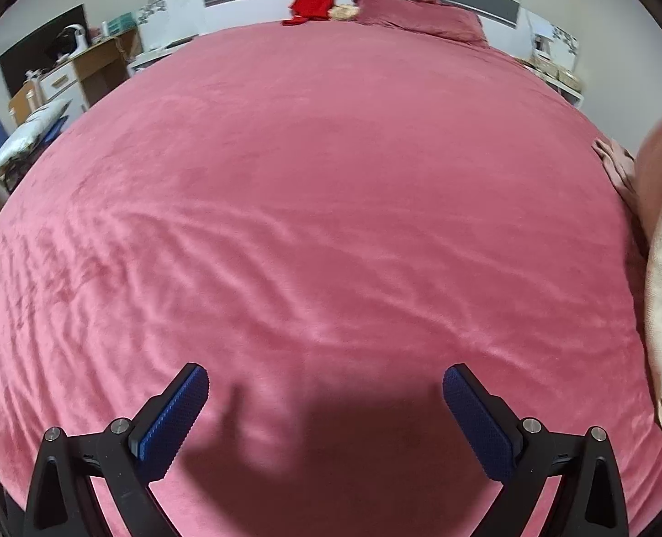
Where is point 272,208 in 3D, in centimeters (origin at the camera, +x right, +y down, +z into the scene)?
(-4.4, -4.6, 20.8)

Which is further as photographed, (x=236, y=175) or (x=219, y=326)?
(x=236, y=175)

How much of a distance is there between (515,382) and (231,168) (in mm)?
282

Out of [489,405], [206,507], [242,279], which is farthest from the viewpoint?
[242,279]

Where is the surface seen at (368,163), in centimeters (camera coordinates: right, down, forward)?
(3.3, -9.4, 23.4)

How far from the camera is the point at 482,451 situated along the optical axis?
6.6 centimetres

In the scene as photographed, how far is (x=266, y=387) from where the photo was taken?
0.141 m

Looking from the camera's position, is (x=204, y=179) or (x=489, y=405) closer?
(x=489, y=405)

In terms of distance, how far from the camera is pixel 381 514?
10.1 cm

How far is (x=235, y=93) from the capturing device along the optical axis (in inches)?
13.62

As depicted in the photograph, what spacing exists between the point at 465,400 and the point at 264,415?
0.103 m

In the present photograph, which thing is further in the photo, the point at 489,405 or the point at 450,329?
the point at 450,329

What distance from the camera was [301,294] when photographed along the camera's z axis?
6.63 inches

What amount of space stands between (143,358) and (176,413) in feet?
0.335

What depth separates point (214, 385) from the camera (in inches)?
5.55

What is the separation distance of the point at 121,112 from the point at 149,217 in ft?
1.435

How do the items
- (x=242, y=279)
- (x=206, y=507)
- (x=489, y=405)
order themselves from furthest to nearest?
(x=242, y=279) → (x=206, y=507) → (x=489, y=405)

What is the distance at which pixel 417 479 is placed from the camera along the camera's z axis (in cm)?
11.2

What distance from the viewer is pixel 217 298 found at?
16.8 centimetres

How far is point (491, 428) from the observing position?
0.064 metres

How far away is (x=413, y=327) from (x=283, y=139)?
0.218m

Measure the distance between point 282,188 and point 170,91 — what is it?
1.448 ft

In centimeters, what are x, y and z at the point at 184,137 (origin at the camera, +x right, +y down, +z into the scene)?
(-17.6, -16.3, 28.0)
